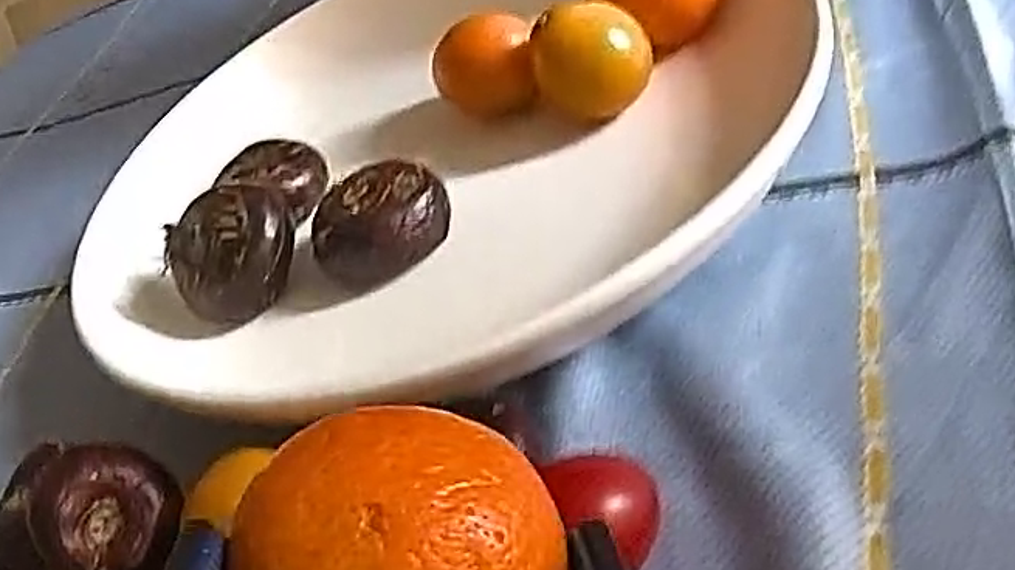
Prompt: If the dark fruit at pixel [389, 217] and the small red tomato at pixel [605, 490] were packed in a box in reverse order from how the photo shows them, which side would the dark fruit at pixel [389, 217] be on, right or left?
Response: Right

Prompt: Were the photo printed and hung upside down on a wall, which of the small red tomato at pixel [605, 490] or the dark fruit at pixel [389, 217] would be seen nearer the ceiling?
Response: The small red tomato

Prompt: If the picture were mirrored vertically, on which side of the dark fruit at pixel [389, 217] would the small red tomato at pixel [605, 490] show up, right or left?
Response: Right

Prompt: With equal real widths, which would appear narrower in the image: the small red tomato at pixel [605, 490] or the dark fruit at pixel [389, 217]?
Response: The dark fruit

